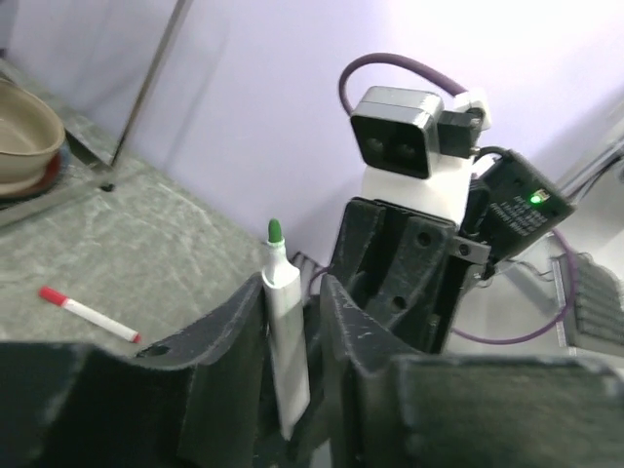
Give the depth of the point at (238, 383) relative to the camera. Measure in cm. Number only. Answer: 8.9
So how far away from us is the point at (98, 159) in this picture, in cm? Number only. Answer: 60.1
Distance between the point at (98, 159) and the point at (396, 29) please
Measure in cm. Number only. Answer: 53.2
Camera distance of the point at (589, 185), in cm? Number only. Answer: 65.0
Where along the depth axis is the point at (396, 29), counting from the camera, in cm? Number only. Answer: 63.8
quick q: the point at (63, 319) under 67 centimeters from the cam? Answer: yep
